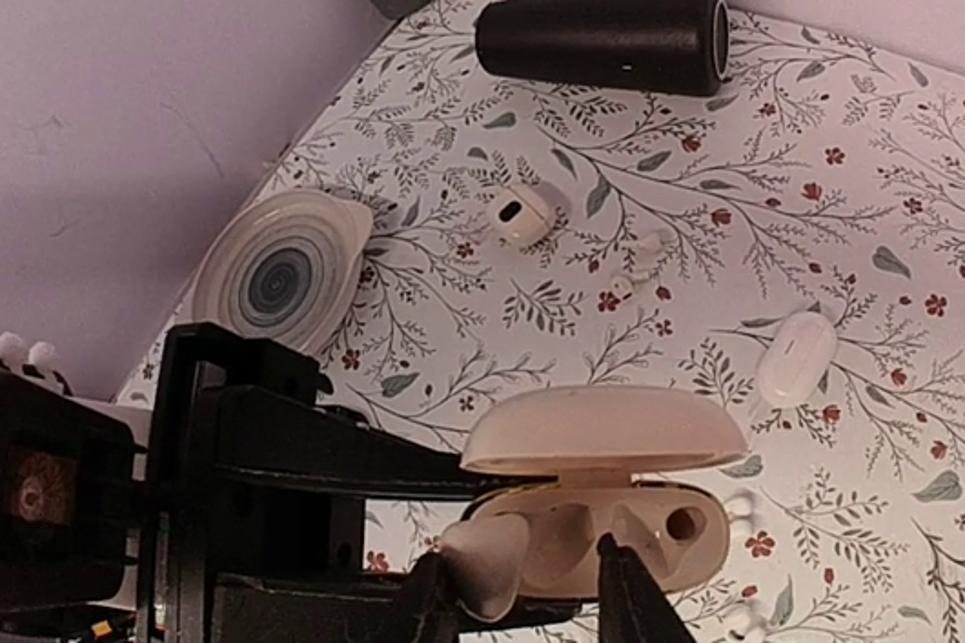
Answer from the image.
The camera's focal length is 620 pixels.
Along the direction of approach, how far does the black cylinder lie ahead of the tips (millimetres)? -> 422 mm
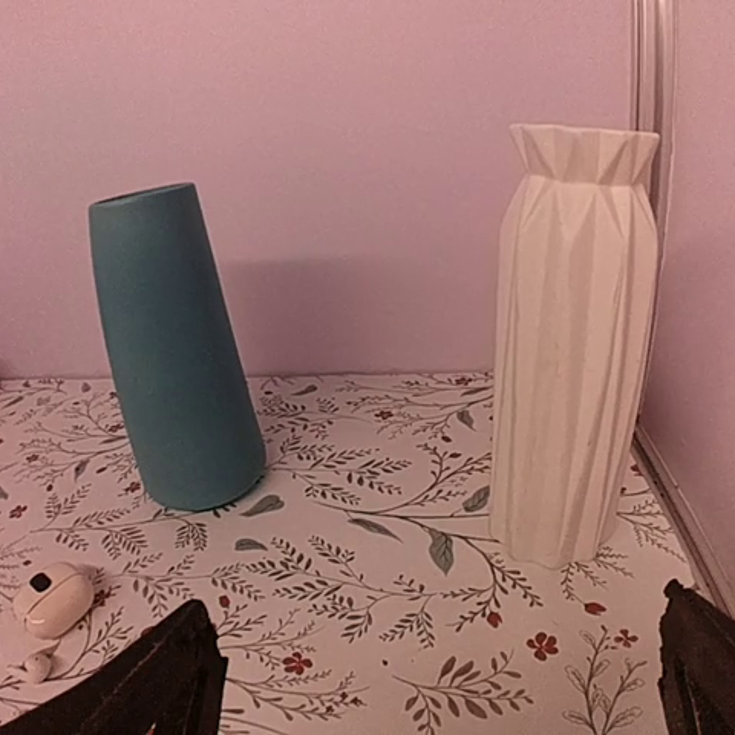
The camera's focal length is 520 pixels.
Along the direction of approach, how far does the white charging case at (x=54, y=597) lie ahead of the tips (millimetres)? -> 86 mm
